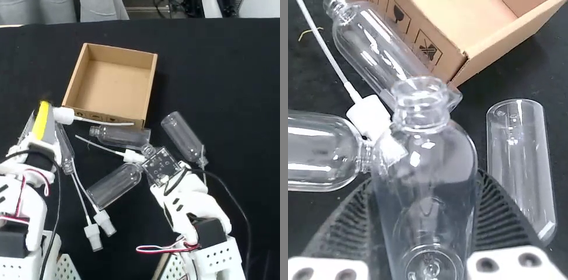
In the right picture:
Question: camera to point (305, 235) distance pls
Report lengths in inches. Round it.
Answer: 6 inches

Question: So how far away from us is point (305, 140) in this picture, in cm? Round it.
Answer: 13 centimetres

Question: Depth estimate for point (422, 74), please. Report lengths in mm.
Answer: 161 millimetres

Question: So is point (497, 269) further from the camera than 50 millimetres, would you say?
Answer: yes

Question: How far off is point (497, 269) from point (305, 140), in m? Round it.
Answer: 0.10 metres

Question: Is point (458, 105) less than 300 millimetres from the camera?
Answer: yes

